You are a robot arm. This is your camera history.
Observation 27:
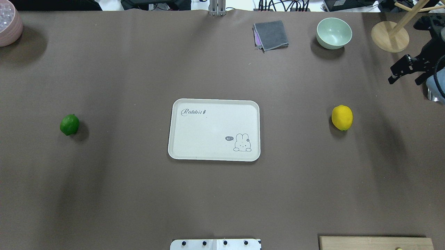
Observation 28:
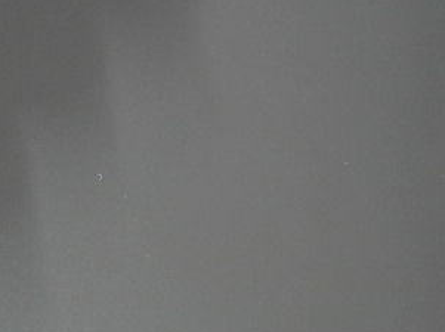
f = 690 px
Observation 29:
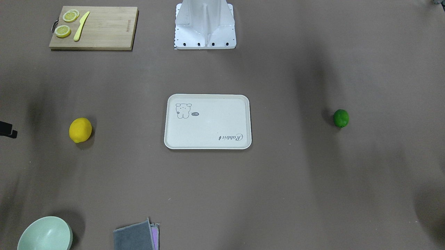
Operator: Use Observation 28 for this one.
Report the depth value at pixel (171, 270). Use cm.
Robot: 35.3 cm
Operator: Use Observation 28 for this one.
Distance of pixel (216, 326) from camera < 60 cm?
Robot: yes
